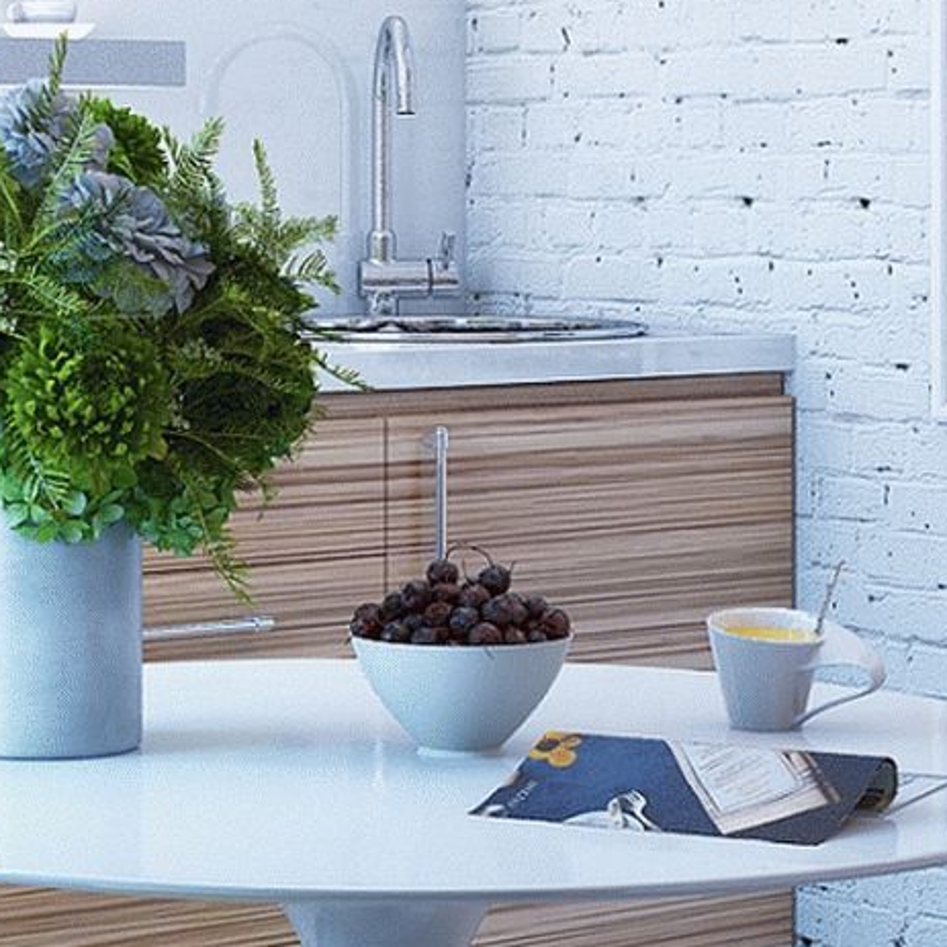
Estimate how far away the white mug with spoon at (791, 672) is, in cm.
209.8
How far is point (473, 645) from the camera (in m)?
2.02
